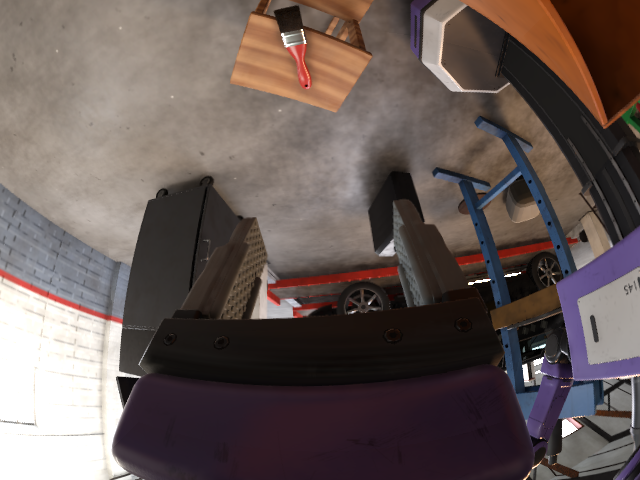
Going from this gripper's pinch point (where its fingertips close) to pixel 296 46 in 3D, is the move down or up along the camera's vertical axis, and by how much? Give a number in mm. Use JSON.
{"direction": "up", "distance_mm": 421}

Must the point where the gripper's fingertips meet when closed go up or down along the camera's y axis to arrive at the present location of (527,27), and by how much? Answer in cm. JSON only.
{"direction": "up", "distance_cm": 11.1}

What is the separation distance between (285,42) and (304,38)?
42mm

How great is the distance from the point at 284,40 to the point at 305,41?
4.6 centimetres

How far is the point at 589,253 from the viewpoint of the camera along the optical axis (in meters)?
3.851

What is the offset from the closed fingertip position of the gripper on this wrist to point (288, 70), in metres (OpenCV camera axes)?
(-0.079, -0.402, 0.404)

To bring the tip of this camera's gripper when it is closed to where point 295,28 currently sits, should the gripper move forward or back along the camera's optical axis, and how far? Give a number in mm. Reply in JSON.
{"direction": "forward", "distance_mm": 293}

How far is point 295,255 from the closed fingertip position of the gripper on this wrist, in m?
2.639

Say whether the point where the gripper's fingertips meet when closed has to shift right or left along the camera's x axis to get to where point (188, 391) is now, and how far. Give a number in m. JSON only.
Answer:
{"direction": "left", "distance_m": 0.034}

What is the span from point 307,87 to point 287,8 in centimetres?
21.5

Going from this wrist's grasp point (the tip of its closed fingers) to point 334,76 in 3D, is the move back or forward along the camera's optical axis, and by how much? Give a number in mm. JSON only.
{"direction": "forward", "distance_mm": 427}

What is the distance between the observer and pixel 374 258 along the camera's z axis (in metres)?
2.979

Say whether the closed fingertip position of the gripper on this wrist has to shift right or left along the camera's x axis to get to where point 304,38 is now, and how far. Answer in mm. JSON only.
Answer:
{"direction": "left", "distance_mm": 37}

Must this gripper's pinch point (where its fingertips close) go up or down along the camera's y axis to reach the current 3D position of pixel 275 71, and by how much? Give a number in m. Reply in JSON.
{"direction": "up", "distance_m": 0.400}

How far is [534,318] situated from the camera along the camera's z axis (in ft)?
3.269

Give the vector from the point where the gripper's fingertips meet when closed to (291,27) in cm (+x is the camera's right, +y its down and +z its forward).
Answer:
(-6.4, -44.3, 29.0)

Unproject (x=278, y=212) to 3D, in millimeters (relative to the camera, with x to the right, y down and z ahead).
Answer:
(-317, -210, 2032)

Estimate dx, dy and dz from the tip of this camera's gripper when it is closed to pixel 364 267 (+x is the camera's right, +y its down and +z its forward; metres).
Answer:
(0.535, 0.339, 3.064)

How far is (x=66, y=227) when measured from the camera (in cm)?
190.1

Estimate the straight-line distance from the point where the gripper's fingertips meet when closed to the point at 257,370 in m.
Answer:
0.106
